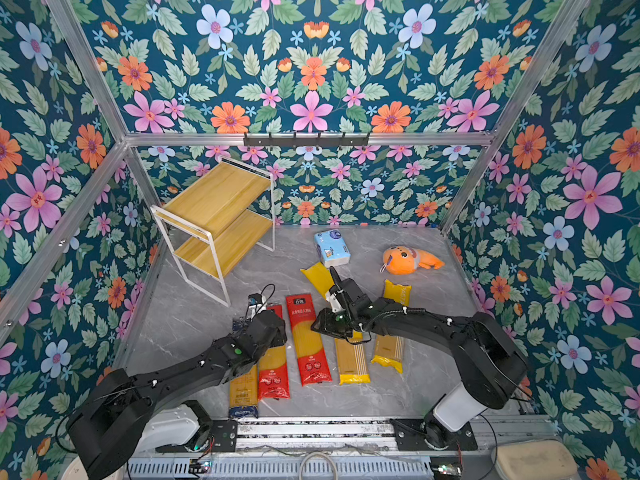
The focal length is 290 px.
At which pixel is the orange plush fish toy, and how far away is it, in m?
(399, 259), 1.018 m
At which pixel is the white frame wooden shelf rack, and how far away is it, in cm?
(226, 212), 81.5 cm
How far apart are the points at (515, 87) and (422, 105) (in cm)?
25.5
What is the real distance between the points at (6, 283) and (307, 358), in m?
0.73
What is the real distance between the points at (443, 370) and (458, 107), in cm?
78.9
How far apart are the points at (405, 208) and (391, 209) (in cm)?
5.3
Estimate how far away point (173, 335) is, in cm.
94.2
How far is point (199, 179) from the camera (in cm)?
89.7
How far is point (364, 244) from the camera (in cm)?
117.5
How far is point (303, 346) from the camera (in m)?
0.89
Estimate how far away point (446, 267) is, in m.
1.09
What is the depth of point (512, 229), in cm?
90.4
